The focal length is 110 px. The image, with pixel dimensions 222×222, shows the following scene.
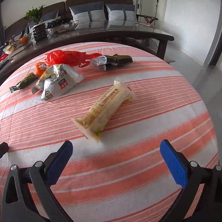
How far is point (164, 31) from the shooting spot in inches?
74.06

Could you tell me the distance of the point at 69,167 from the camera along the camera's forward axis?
104 mm

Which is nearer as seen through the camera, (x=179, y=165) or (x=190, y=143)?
(x=179, y=165)

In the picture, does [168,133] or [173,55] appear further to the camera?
[173,55]

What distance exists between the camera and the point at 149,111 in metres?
0.15

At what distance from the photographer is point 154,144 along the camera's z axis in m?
0.12

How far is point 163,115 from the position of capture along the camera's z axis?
0.15m

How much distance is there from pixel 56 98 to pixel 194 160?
0.24m

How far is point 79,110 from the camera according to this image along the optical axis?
154 millimetres

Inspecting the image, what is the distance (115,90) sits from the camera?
0.14m

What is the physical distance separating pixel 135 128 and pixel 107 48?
11.66 inches

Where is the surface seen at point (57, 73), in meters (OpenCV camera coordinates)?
(-0.092, -0.064, 0.156)

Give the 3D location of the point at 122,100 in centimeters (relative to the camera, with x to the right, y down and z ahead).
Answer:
(1.5, -1.3, 14.1)

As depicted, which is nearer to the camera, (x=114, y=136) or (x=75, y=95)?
(x=114, y=136)

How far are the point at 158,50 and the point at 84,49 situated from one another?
0.57 meters

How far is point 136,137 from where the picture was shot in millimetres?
128

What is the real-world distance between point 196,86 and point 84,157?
1406mm

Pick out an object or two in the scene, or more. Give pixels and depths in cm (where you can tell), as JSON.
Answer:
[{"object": "dark glossy table", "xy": [115, 32], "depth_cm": 40.3}, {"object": "potted plant", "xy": [37, 25]}, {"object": "pale yellow wrapper", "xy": [104, 109], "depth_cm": 12.6}, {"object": "glass bowl", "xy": [61, 27]}]
